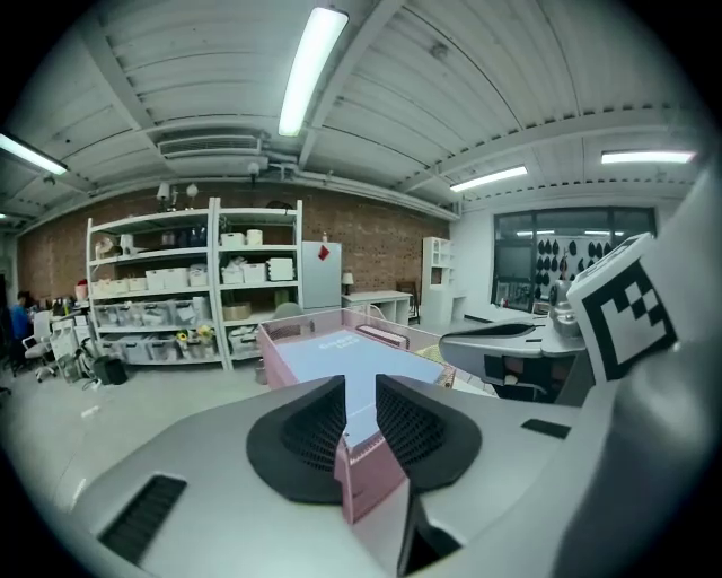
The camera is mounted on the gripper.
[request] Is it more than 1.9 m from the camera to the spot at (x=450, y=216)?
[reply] yep
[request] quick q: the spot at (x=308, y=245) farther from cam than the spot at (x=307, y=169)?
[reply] nope
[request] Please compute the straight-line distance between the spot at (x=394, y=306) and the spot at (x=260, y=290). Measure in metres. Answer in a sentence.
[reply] The spot at (x=394, y=306) and the spot at (x=260, y=290) are 2.19 m apart.
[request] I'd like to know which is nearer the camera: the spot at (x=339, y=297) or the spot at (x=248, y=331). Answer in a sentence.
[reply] Depth-wise, of the spot at (x=339, y=297) and the spot at (x=248, y=331), the nearer is the spot at (x=248, y=331).
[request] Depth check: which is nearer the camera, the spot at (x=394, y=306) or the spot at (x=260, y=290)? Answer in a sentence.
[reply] Of the two, the spot at (x=394, y=306) and the spot at (x=260, y=290), the one nearest the camera is the spot at (x=260, y=290).
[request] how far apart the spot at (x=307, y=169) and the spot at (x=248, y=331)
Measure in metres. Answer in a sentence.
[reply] The distance from the spot at (x=307, y=169) to the spot at (x=248, y=331) is 2.65 m.
